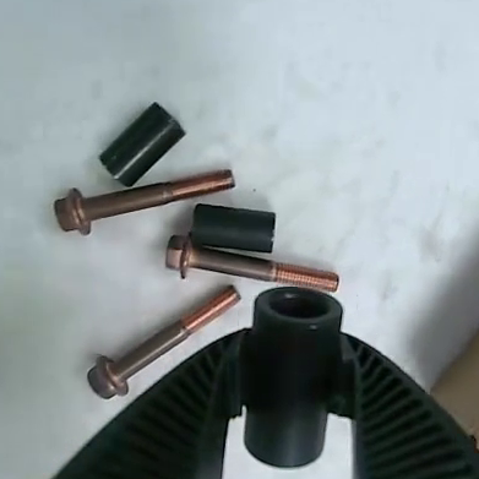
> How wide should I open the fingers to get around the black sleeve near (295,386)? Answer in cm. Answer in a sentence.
The real width of the black sleeve near (295,386) is roughly 2.6 cm.
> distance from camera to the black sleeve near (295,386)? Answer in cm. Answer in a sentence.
The camera is separated from the black sleeve near (295,386) by 12.1 cm.
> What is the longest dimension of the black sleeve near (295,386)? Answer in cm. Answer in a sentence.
Physically, the black sleeve near (295,386) is about 4.2 cm in length.
